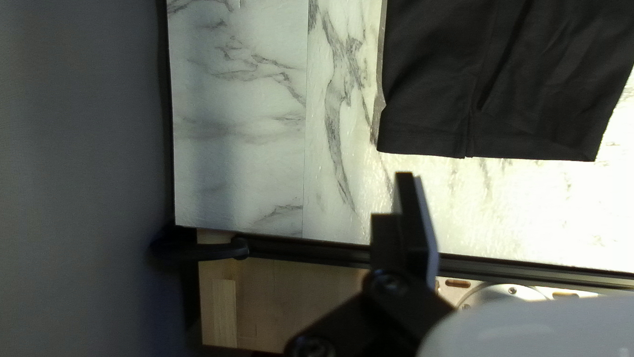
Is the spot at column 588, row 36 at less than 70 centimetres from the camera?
Yes.
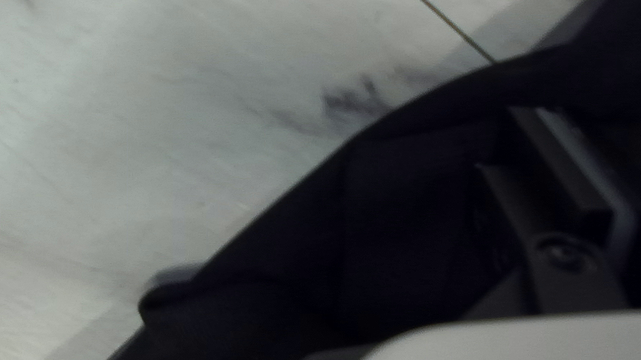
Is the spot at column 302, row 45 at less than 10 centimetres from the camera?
No.
